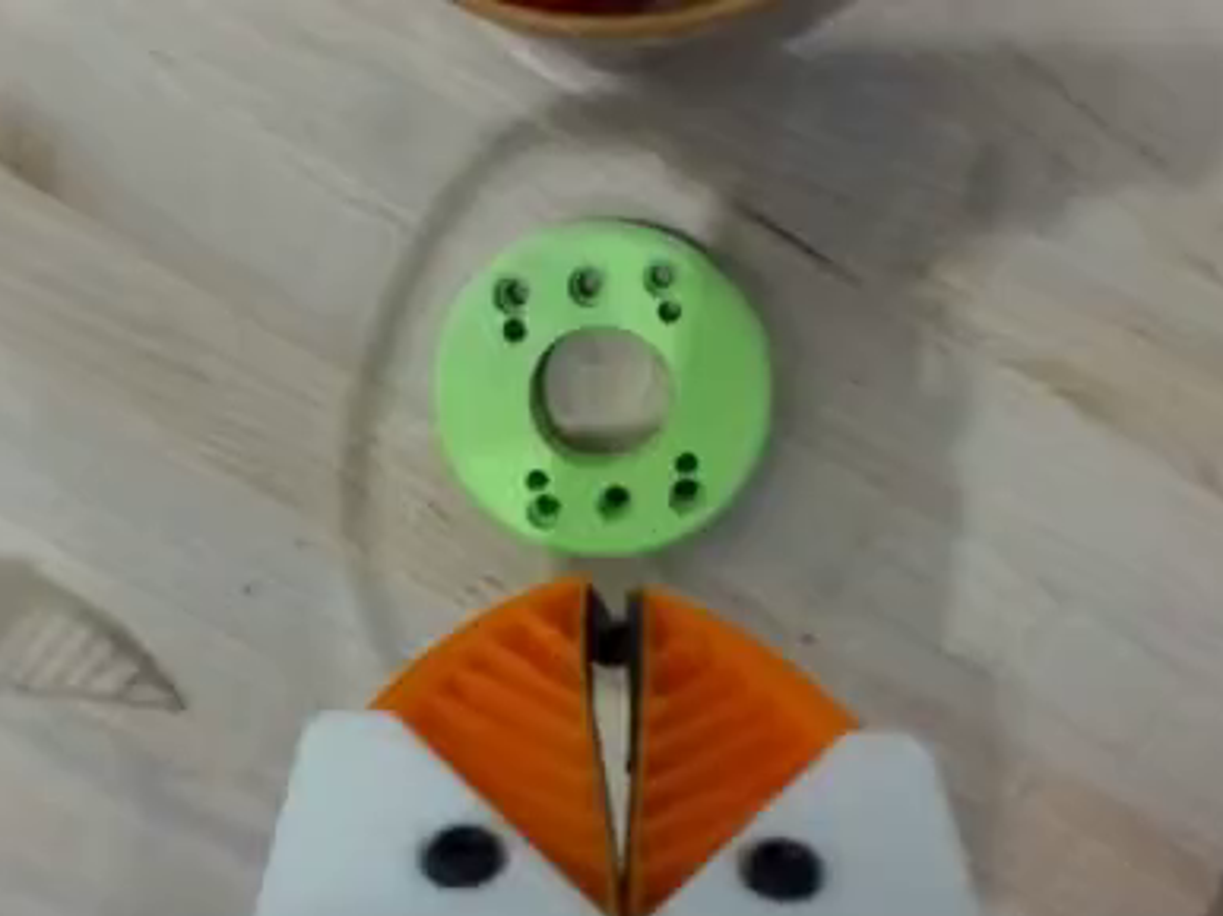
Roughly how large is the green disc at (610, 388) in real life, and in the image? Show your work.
Physical size ≈ 8.6 cm
Edge pixels: (438, 388), (771, 388)
Size in the image = 771 − 438 = 333 px
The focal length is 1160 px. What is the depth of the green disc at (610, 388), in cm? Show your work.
Distance = focal length × physical size ÷ size in the image = 1160 × 8.6 ÷ 333 = 30.0 cm
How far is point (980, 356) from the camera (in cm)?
31.2
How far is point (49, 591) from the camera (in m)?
0.34
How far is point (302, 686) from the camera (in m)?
0.35
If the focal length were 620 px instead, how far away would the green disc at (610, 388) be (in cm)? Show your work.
Distance = focal length × physical size ÷ size in the image = 620 × 8.6 ÷ 333 = 16.0 cm
